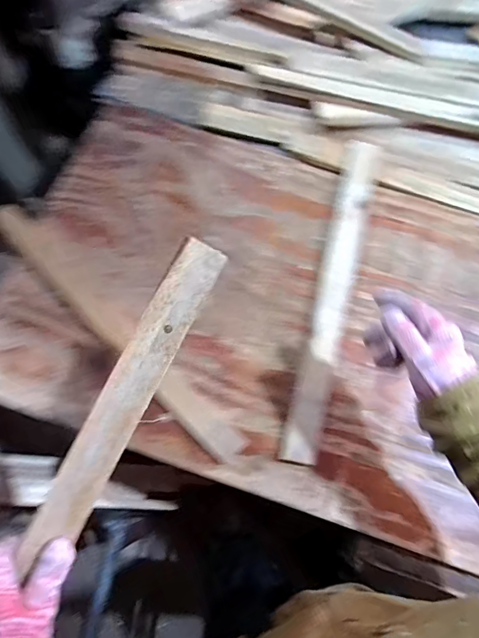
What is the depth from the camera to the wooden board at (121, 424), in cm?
36.8
